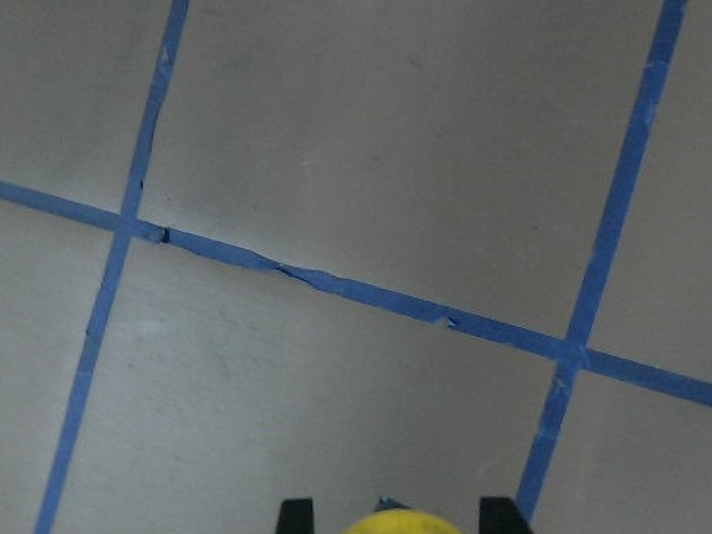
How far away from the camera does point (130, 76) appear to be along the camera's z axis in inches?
14.39

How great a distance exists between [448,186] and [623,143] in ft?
0.26

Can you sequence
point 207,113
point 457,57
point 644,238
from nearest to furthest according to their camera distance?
point 644,238
point 457,57
point 207,113

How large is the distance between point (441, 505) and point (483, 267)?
11.6 cm

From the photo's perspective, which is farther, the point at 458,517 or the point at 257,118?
the point at 257,118

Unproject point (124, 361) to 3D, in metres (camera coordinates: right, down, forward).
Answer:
(-0.124, 0.050, 0.361)

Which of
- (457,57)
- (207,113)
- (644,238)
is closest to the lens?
(644,238)

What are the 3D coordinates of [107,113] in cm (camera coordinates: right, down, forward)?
(-13.4, -8.3, 36.8)

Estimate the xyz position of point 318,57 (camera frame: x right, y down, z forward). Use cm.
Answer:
(-1.9, -10.4, 34.3)

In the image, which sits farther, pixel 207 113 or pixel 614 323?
pixel 207 113

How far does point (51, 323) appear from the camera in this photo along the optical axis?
0.37 m

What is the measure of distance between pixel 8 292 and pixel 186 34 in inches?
6.82

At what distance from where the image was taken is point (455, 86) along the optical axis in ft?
1.08

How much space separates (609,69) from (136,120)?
238mm

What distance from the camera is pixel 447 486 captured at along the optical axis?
0.32 metres

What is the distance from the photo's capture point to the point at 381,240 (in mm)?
333

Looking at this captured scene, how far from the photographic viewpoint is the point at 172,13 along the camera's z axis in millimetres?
361

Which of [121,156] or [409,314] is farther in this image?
[121,156]

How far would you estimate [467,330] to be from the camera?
1.058ft

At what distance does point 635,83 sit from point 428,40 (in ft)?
0.32

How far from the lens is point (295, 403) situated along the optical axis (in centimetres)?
33.9

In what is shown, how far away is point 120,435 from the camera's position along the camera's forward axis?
0.36m

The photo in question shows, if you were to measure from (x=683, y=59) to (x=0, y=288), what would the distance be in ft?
1.21
